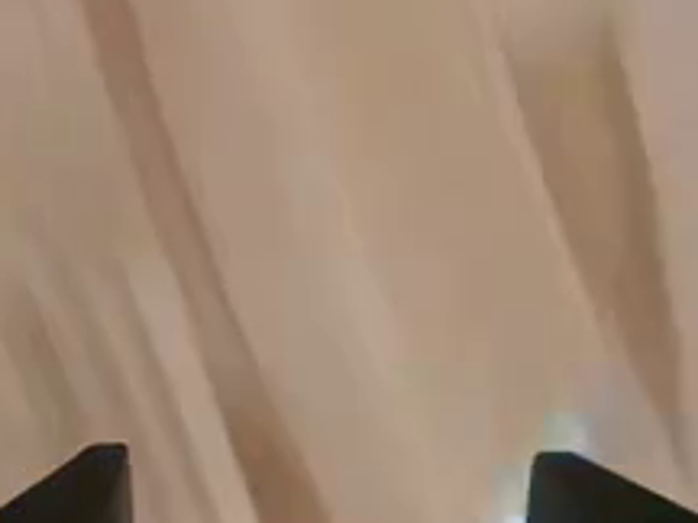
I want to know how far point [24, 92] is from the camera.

9.1 inches

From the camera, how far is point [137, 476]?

8.9 inches

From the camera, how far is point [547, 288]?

10.2 inches

